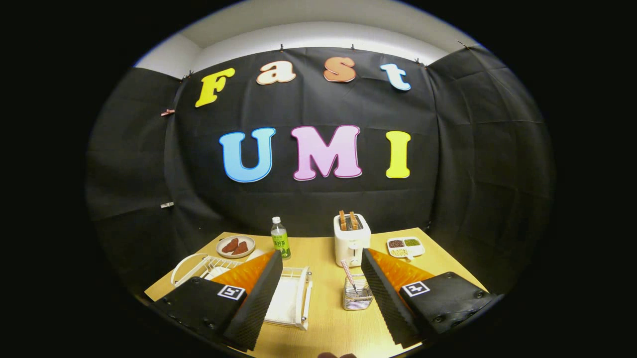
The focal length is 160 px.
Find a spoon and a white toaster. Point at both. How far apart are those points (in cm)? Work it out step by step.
Spoon: at (349, 277), depth ≈ 34.4 cm
White toaster: at (352, 240), depth ≈ 48.2 cm
Gap in the image plane ≈ 7.0 cm
Depth gap = 48.2 − 34.4 = 13.8 cm
Distance = √(gap in the image plane² + depth gap²) = √(7.0² + 13.8²) = 15.5 cm
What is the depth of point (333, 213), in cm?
85.0
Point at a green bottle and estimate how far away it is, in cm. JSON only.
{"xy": [280, 238], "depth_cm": 55.6}
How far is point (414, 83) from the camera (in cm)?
73.6
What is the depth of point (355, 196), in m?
0.842
